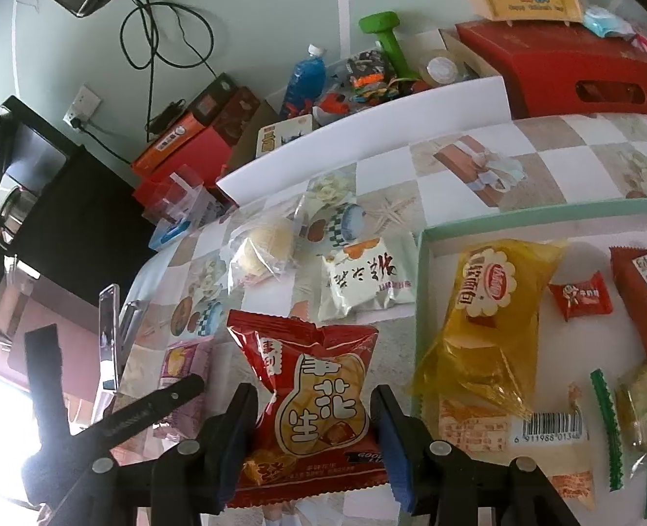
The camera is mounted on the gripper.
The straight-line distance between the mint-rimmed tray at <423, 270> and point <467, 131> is 19.5 centimetres.
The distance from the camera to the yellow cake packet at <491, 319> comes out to 11.8 centimetres.
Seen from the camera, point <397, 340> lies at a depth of 19.2 centimetres.
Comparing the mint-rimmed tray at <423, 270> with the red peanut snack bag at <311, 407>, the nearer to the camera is the red peanut snack bag.
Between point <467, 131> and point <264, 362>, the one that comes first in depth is point <264, 362>.
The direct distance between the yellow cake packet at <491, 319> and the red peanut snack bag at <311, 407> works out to 8.8 centimetres.
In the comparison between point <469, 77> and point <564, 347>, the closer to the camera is point <564, 347>.
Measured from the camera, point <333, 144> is 35.3 centimetres away.
